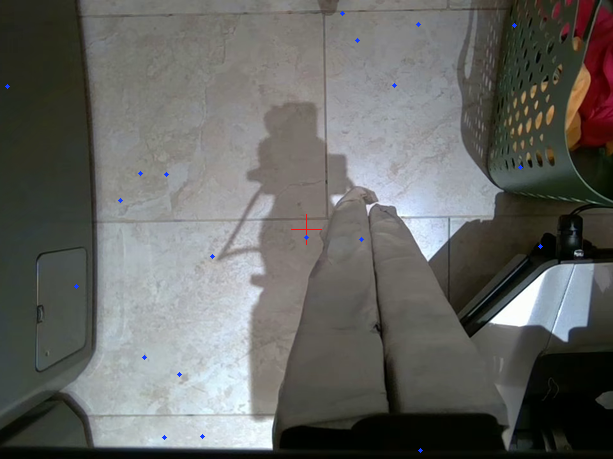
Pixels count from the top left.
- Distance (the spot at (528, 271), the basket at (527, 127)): 19.3 centimetres.
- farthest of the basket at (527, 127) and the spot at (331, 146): The spot at (331, 146).
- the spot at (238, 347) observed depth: 76.2 centimetres.
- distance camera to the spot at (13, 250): 56.8 centimetres.
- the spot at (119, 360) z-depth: 78.9 centimetres.
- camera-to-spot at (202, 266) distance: 75.6 centimetres.
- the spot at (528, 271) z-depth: 43.8 centimetres.
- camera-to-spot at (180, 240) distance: 75.7 centimetres.
